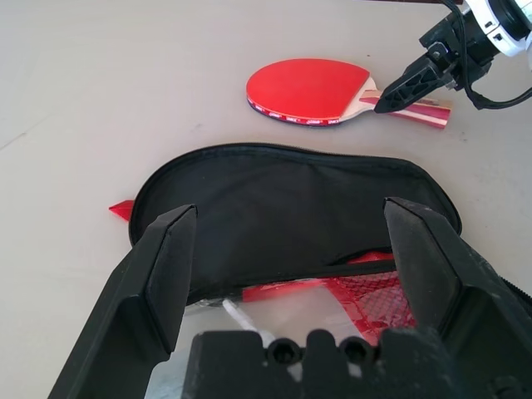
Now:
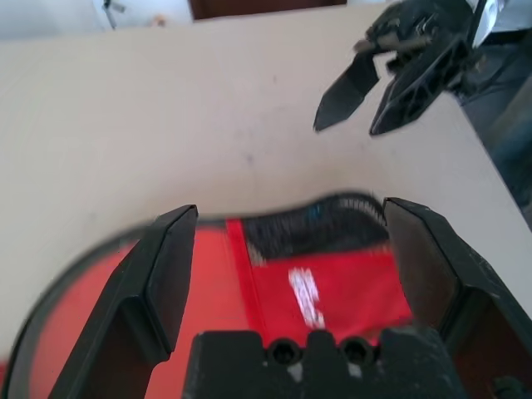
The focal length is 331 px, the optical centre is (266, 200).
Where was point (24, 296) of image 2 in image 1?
[141, 173]
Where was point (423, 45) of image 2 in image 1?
moved
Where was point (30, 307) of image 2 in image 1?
[144, 181]
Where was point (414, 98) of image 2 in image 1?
moved
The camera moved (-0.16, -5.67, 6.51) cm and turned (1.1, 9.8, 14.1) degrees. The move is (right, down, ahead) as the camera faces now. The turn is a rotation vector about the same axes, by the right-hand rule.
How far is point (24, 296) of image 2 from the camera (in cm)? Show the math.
Match in image 1: (141, 173)
Lens distortion: small
Corrected for the turn = (141, 173) rotated by (-1.1, -9.8, -14.1) degrees = (69, 219)
Disparity in y = 219 − 296 = -77 px
Pixels from centre = 219 − 200 = 19 px
Depth = (focal length × move down − pixels from centre × move ahead) ÷ disparity = (331 × (-5.67) − 19 × 6.51) ÷ (-77) = (-1876.77 − 123.69) ÷ (-77) = -2000.46 ÷ (-77) = 26.0 cm
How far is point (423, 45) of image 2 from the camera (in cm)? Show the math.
Match in image 1: it moved, so can't triangulate
Estimated depth ≈ 23.7 cm
